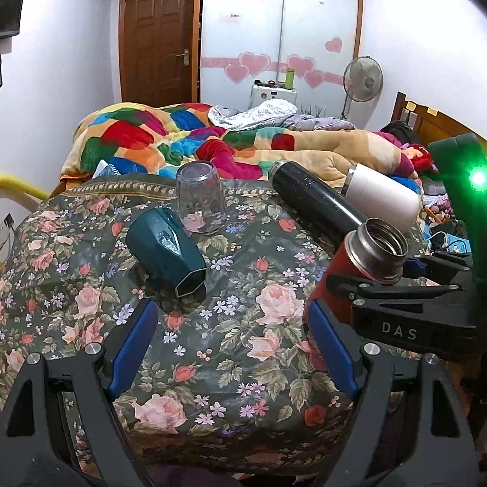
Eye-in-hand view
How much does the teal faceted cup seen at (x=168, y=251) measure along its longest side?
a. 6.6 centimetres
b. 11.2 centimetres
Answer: b
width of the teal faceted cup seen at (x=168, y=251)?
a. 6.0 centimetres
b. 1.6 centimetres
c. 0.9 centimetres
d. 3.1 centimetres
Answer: a
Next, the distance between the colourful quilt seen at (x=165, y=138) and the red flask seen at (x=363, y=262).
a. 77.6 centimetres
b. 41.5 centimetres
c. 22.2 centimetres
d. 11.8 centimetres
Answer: a
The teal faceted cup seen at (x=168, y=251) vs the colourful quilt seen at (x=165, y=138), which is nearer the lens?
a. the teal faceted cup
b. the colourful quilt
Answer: a
